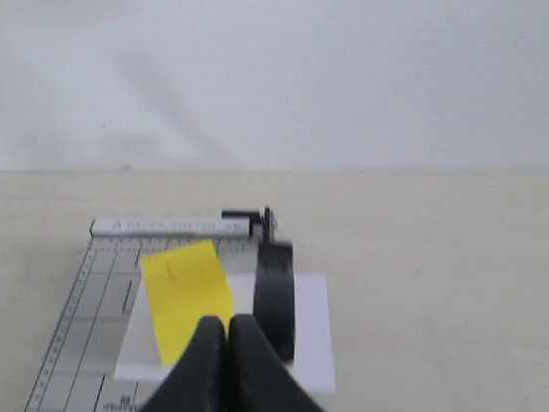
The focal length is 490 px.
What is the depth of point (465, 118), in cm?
54.0
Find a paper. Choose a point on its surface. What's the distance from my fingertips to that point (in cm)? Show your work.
Where the fingertips would meet: at (226, 350), depth ≈ 12.0 cm
Paper: at (184, 278), depth ≈ 36.9 cm
Forward = object depth - fingertip depth = 36.9 - 12.0 = 24.9 cm
Right of the fingertips ≈ -3.3 cm
Down from the fingertips ≈ 1.2 cm
Total distance = √(forward² + right² + down²) = √(24.9² + (-3.3)² + 1.2²) = 25.1 cm
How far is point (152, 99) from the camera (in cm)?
55.9
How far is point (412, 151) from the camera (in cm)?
57.6
